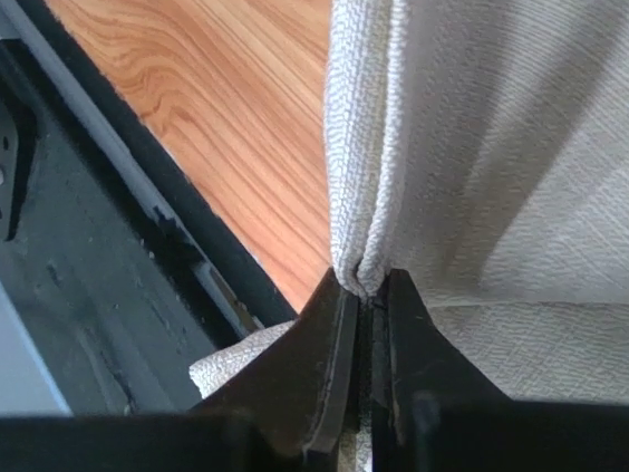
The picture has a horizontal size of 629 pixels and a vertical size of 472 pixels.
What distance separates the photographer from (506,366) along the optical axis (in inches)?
5.96

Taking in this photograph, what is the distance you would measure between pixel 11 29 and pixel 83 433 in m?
0.333

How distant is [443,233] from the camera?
15.0 centimetres

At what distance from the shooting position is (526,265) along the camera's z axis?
0.463 ft

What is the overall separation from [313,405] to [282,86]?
0.122m

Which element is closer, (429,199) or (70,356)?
(429,199)

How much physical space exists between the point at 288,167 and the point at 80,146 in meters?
0.129

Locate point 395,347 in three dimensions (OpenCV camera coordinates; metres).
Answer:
(0.012, 0.016, 0.101)

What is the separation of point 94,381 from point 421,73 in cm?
22.4

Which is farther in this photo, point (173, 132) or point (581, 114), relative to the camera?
point (173, 132)

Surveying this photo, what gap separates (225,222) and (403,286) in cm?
9.9

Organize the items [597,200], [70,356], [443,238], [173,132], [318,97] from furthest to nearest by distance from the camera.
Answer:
1. [70,356]
2. [173,132]
3. [318,97]
4. [443,238]
5. [597,200]

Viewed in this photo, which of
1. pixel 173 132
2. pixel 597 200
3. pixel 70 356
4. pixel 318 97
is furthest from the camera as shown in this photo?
pixel 70 356

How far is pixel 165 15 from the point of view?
22.5cm

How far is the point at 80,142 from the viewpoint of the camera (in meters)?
0.291

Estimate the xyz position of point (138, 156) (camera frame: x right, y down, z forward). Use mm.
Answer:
(-63, -29, 263)

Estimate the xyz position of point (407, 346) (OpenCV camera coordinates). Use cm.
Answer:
(1.3, 1.6, 10.2)

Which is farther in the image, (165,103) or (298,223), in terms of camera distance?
(165,103)

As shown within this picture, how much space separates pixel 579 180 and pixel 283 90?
0.285 ft

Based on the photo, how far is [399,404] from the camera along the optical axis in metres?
0.080

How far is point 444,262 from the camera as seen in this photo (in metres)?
0.152

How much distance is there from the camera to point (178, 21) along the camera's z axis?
0.219 metres

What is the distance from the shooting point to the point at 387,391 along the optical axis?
0.087 meters
